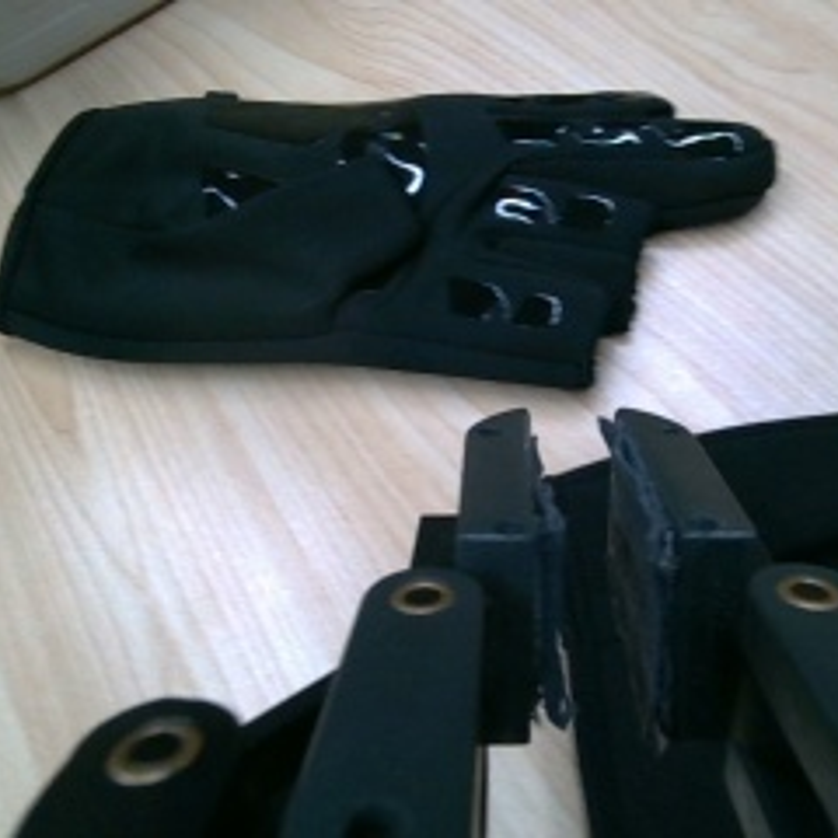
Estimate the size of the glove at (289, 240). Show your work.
True span ~ 18.1 cm
Edges: (8, 240), (644, 240)
Span in pixels = 644 - 8 = 636 px
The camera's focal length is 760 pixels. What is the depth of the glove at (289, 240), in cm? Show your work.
Depth = focal length * true span / span in pixels = 760 * 18.1 / 636 = 21.6 cm
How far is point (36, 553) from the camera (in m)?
0.19
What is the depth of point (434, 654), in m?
0.06
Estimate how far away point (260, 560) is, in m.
0.18
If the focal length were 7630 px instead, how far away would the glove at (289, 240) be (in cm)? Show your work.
Depth = focal length * true span / span in pixels = 7630 * 18.1 / 636 = 217.1 cm
